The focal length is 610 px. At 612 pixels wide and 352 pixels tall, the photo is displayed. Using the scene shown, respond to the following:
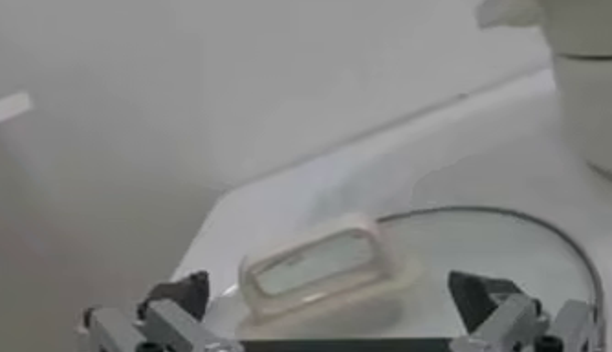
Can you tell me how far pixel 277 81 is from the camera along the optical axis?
0.774 meters

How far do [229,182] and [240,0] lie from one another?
0.244 meters

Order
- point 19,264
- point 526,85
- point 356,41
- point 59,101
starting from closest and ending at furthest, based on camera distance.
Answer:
1. point 526,85
2. point 356,41
3. point 59,101
4. point 19,264

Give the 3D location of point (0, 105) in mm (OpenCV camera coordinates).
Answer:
(-276, -64, 536)

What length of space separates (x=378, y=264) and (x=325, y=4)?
45.5 centimetres

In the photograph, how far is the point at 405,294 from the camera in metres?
0.385

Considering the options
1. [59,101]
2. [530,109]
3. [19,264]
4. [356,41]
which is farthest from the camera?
[19,264]

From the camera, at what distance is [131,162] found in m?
0.838

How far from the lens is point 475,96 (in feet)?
2.395

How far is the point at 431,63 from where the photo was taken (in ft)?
2.443

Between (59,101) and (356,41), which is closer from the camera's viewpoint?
(356,41)

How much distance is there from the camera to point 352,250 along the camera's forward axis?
0.364m

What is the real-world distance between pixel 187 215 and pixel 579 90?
23.46 inches

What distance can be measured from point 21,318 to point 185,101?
0.461m

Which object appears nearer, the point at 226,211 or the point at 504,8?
the point at 504,8

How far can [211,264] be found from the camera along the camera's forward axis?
58.1 centimetres

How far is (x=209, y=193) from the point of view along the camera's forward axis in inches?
33.06

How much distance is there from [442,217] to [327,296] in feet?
0.460

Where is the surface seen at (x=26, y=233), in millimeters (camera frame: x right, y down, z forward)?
(-419, 86, 899)

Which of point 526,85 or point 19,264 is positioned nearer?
point 526,85

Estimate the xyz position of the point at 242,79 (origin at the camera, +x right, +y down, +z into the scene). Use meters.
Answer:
(-0.082, -0.125, 0.778)

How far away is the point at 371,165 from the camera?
25.95 inches

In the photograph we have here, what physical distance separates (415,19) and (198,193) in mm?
371
